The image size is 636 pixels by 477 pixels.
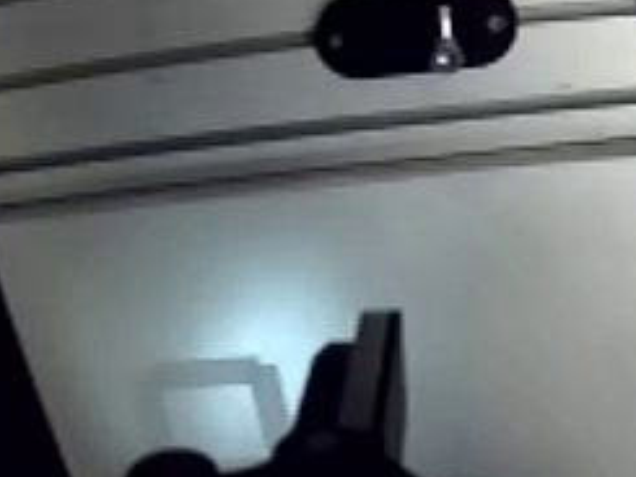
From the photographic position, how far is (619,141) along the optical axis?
525 mm

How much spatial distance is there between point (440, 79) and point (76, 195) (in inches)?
8.78

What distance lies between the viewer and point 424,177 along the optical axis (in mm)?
536

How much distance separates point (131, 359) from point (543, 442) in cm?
26.2

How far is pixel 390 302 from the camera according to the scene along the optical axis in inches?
22.53

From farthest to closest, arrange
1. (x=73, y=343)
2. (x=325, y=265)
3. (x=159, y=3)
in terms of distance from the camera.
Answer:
(x=73, y=343) > (x=325, y=265) > (x=159, y=3)

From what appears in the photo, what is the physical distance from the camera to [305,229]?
55.8cm

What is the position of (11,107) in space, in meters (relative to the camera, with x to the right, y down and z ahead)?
(-0.180, -0.074, 0.559)

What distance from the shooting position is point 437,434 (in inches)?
24.21

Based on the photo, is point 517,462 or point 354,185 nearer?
point 354,185

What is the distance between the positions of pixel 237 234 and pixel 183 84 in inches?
3.54

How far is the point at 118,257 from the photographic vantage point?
0.579 metres

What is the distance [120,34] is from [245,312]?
17.6cm

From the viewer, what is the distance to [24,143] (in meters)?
0.567

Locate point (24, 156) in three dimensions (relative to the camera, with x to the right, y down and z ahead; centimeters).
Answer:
(-17.6, -4.7, 57.6)

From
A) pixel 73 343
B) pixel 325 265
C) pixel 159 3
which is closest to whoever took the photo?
pixel 159 3

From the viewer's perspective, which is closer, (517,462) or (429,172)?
(429,172)

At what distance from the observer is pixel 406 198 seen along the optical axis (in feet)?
1.778

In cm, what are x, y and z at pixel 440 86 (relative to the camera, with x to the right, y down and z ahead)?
(6.4, -8.1, 52.3)

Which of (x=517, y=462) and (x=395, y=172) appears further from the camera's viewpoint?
(x=517, y=462)

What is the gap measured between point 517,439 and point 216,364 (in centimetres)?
19.2

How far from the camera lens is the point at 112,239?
1.885ft

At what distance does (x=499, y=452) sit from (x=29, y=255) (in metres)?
0.314
